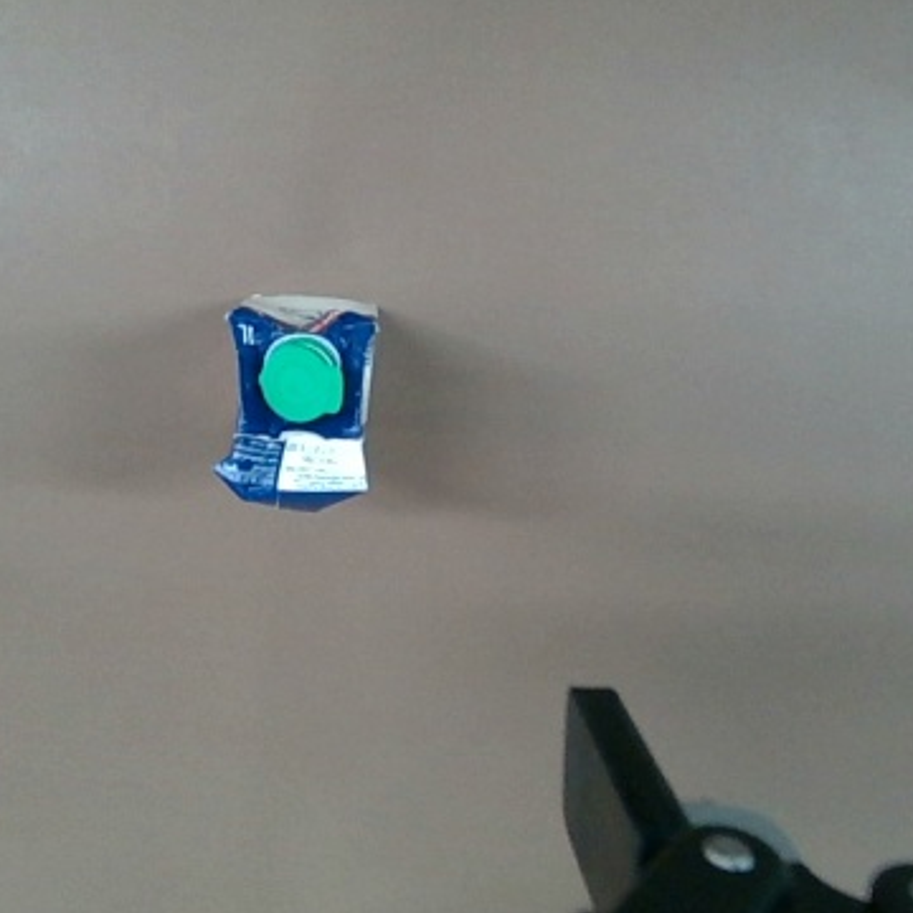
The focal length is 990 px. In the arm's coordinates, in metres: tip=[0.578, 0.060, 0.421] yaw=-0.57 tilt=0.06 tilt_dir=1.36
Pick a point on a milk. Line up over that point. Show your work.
Milk: at (295, 409)
Where the gripper would land: (332, 470)
Error right in the picture ≈ -0.014 m
Error up in the picture ≈ 0.025 m
Picture right, in the arm's axes = (cos(yaw), sin(yaw)) = (cos(-0.57), sin(-0.57)) = (0.842, -0.540)
Picture up, in the arm's axes = (-sin(yaw), cos(yaw)) = (0.540, 0.842)
Move = error right × picture right + error up × picture up = -0.014 × (0.842, -0.540) + 0.025 × (0.540, 0.842) = (0.002, 0.029) m
Target = tip + move = (0.578, 0.060) + (0.002, 0.029) = (0.580, 0.089) m
Length of the move = √(0.002² + 0.029²) = 0.029 m
Lined up already (within 0.02 m)? 0.029 ≥ 0.02, so no
